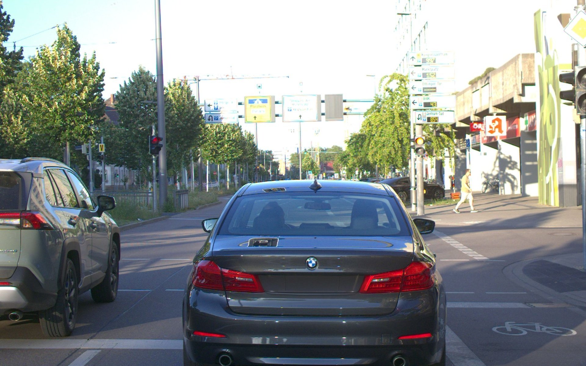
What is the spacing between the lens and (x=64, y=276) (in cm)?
918

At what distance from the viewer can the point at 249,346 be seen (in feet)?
21.2

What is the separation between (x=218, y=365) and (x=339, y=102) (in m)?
68.3

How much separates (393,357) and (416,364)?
16cm

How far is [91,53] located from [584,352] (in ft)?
92.7

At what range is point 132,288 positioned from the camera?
1367 cm

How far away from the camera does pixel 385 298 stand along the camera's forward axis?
649 cm

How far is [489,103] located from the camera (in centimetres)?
5929

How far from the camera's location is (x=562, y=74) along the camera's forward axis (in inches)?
1648

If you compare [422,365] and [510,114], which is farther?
[510,114]

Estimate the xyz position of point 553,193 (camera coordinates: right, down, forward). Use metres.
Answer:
(11.12, 0.58, 44.32)

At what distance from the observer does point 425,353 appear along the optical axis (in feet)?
21.4

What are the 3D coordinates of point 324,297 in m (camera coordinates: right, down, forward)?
(0.21, 0.74, 6.56)

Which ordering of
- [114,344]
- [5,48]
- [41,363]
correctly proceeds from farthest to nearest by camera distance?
[5,48] > [114,344] > [41,363]

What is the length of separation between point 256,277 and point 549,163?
40.0m

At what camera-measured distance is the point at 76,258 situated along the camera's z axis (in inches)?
386

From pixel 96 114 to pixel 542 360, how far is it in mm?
27340

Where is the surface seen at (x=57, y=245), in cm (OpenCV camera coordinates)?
(-203, 57, 909)

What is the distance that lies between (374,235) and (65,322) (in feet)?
11.4

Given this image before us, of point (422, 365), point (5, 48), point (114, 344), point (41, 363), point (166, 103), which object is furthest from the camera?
point (166, 103)

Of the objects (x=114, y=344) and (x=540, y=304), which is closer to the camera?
(x=114, y=344)

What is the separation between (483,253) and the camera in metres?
19.9

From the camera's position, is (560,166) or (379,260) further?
(560,166)
